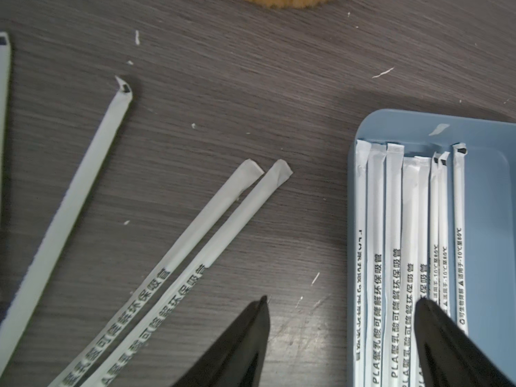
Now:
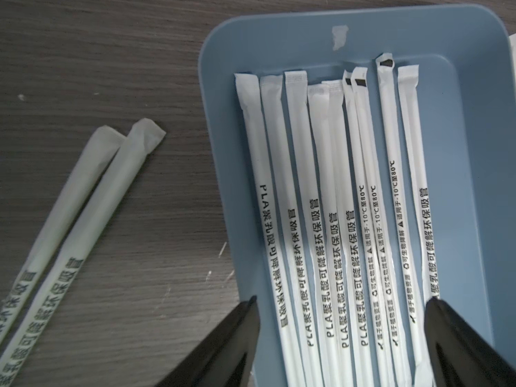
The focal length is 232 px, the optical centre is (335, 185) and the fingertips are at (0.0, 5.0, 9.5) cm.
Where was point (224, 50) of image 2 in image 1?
[368, 125]
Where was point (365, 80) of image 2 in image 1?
[446, 161]
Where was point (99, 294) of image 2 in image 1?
[209, 301]
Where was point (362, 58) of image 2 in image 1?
[443, 143]
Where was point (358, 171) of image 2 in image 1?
[434, 232]
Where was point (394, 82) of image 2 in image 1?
[464, 165]
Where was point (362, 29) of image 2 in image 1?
[457, 127]
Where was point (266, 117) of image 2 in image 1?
[369, 175]
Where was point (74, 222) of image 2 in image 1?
[209, 233]
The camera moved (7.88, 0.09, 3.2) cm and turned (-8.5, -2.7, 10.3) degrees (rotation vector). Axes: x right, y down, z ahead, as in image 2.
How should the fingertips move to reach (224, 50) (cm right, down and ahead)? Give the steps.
Match in image 1: (368, 125)
Lens distortion: small
Corrected for the turn = (368, 125) rotated by (8.5, 2.7, -10.3) degrees = (366, 80)
Disparity in x = 366 − 224 = 142 px
Pixels from centre = 366 − 335 = 31 px
Depth = (focal length × move right − pixels from centre × move ahead) ÷ disparity = (232 × 7.88 − 31 × 3.2) ÷ 142 = (1828.16 − 99.2) ÷ 142 = 1728.96 ÷ 142 = 12.2 cm
Right of the camera ≈ -5.9 cm
Down from the camera ≈ -6.7 cm
Offset = (right, down, depth) − fingertips = (-5.9, -6.7, 12.2) − (0.0, 5.0, 9.5) = (-5.9, -11.7, 2.7) cm
Between the fingers? no
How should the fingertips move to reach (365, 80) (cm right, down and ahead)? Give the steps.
Match in image 1: (446, 161)
Lens distortion: small
Corrected for the turn = (446, 161) rotated by (8.5, 2.7, -10.3) degrees = (454, 103)
Disparity in x = 454 − 365 = 89 px
Pixels from centre = 454 − 335 = 119 px
Depth = (focal length × move right − pixels from centre × move ahead) ÷ disparity = (232 × 7.88 − 119 × 3.2) ÷ 89 = (1828.16 − 380.8) ÷ 89 = 1447.36 ÷ 89 = 16.3 cm
Right of the camera ≈ 2.1 cm
Down from the camera ≈ -6.9 cm
Offset = (right, down, depth) − fingertips = (2.1, -6.9, 16.3) − (0.0, 5.0, 9.5) = (2.1, -11.9, 6.8) cm
Between the fingers? no
